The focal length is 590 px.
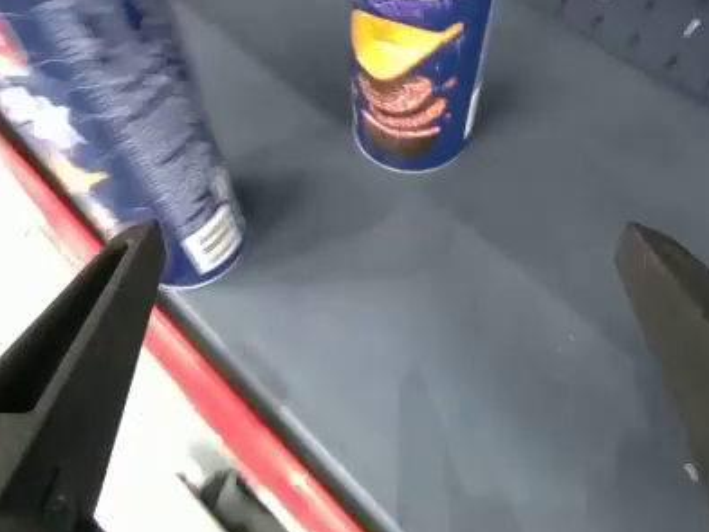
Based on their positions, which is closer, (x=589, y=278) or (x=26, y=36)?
(x=26, y=36)

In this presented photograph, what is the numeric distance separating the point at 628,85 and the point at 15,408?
361 millimetres

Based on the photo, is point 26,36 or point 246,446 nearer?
point 26,36

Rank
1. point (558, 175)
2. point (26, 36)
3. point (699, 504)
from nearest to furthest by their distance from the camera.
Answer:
point (26, 36) → point (699, 504) → point (558, 175)

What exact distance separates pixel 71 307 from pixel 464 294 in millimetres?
218

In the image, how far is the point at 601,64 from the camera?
35.8 centimetres

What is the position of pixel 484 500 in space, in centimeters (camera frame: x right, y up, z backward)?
(5.3, -9.7, -24.6)

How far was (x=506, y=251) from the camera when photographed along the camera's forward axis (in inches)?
11.81

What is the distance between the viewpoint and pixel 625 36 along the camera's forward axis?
35.2cm

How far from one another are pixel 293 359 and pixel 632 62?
27.1cm

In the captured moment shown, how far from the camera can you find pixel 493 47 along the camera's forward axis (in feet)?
1.196

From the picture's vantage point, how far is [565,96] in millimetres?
346

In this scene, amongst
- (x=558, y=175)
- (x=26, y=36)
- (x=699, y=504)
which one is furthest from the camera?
(x=558, y=175)

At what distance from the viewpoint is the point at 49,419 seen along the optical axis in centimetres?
7.7

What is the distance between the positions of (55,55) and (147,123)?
0.126 feet

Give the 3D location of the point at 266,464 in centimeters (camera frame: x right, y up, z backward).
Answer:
(-4.1, -9.0, -26.7)

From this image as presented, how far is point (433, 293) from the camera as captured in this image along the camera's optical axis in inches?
11.43

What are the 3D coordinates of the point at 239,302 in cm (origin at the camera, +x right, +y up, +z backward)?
(-5.8, -1.8, -29.2)

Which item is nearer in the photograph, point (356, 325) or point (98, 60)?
point (98, 60)

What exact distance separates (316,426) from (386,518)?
0.158ft

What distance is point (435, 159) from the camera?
1.038ft

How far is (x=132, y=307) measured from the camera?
109mm

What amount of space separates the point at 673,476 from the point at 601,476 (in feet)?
0.098
